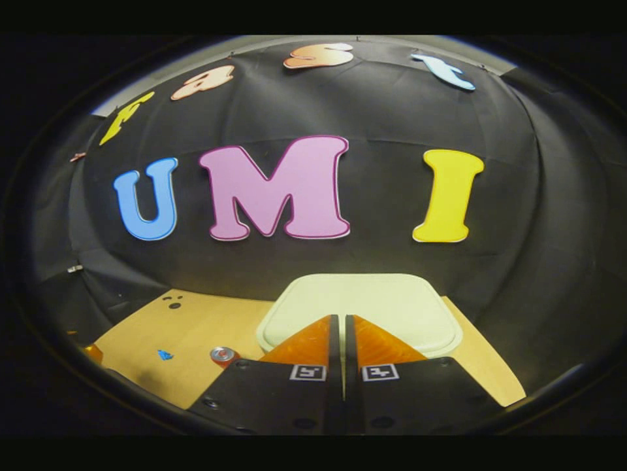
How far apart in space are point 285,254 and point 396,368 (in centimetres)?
46.9

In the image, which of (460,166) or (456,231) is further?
(456,231)

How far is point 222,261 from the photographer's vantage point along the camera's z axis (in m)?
0.558

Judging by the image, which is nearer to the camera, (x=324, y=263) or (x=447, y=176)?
(x=447, y=176)

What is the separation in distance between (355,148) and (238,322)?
651mm

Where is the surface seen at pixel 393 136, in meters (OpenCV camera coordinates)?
(0.163, -0.253, 0.352)

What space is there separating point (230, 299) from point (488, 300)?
102.1 centimetres

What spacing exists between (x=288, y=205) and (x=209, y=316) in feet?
1.716

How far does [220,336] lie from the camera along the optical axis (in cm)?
46.7

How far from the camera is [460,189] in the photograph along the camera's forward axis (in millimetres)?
366

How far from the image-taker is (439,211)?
15.81 inches

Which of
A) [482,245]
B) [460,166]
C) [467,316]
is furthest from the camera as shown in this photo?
[467,316]

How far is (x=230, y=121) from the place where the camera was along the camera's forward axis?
1.219 ft

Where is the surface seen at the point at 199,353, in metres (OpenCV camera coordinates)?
(-0.343, 0.354, 0.369)

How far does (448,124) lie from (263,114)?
17.33 inches

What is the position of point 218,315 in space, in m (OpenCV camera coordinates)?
(-0.352, 0.308, 0.583)

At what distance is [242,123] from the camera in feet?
1.226

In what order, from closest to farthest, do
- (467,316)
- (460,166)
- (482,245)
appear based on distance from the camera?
1. (460,166)
2. (482,245)
3. (467,316)

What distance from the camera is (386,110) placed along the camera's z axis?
0.327 m

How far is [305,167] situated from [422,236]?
33.3cm

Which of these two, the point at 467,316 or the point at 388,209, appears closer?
the point at 388,209

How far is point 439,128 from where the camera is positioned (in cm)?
31.7

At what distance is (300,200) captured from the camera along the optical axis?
44.3 cm
